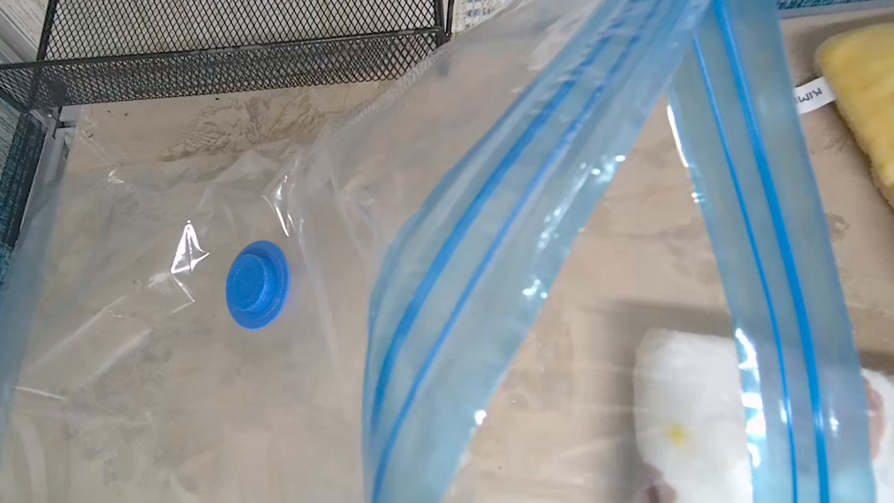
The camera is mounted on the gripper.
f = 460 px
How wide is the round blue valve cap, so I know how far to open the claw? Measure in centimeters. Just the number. 5
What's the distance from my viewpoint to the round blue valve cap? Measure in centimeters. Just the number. 35
